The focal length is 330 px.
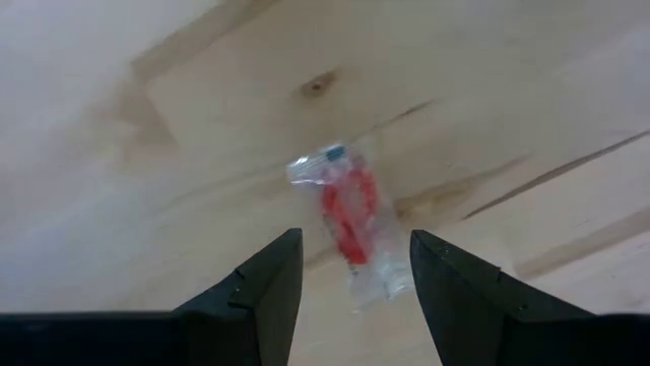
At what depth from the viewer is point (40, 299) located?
0.569 feet

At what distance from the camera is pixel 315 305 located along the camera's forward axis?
0.547 ft

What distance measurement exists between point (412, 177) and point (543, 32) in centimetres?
7.8

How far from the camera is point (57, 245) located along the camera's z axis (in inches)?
6.51

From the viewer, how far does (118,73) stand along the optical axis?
14.4 centimetres

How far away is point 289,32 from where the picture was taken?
0.136 m

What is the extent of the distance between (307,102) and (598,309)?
6.83 inches

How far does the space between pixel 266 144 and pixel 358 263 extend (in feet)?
0.234

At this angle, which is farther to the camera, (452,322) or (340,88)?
(340,88)

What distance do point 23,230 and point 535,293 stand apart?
0.717ft

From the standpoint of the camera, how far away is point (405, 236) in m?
0.156

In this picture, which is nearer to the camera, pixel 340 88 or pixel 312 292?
pixel 340 88

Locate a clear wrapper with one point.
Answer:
(349, 220)

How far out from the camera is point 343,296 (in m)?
0.165

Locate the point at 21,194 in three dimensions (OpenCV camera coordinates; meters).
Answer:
(-0.150, 0.004, 0.159)

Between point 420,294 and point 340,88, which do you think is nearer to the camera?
point 420,294

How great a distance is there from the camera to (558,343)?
1.87 inches

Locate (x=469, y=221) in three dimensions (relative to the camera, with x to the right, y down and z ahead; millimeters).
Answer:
(66, 16, 153)
